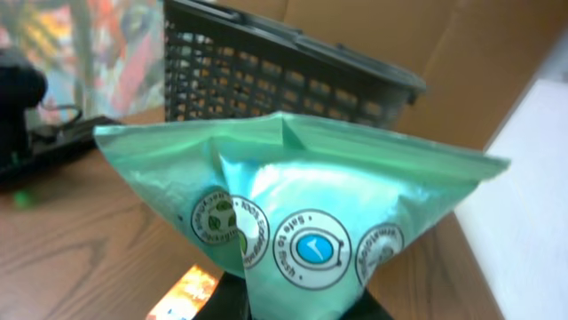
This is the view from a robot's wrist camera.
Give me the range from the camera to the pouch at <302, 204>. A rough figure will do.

6 centimeters.

